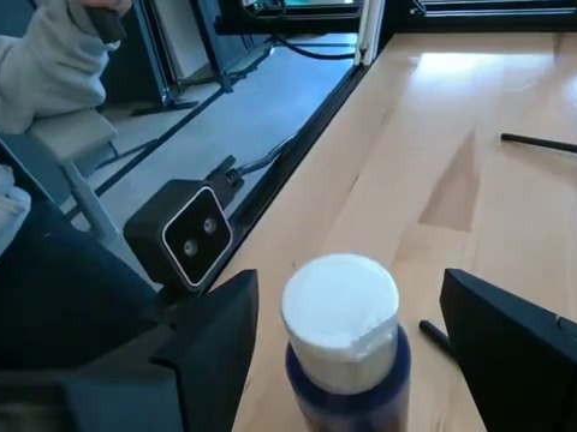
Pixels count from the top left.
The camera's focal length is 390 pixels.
At what distance from the camera does pixel (479, 372) appear?
approximately 0.082 m

At what distance from the camera does pixel (191, 90) appear?
approximately 2.741 m

At what distance from the camera does pixel (473, 119) appear?
approximately 0.315 m

At what distance from the camera does pixel (319, 196) appear?
approximately 0.276 m

